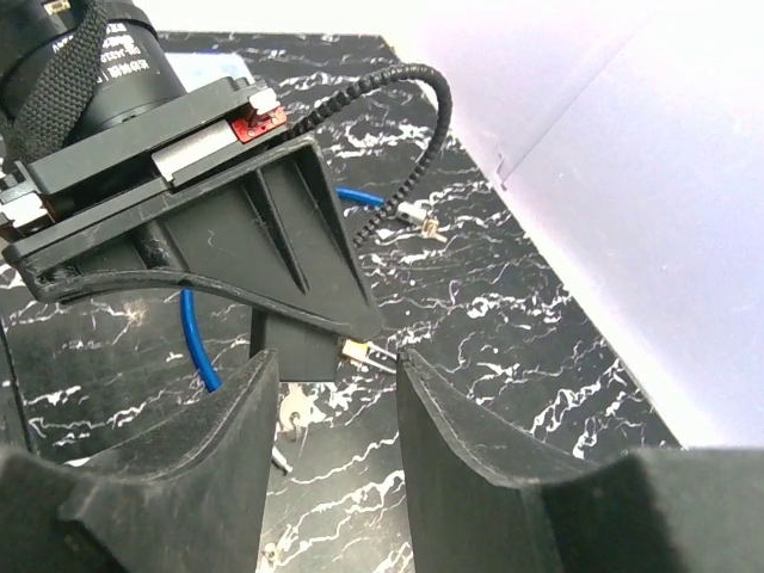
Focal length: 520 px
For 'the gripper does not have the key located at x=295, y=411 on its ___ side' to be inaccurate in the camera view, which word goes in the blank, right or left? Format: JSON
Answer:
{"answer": "left"}
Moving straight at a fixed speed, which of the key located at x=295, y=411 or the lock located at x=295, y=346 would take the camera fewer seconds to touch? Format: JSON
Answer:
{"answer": "the lock"}
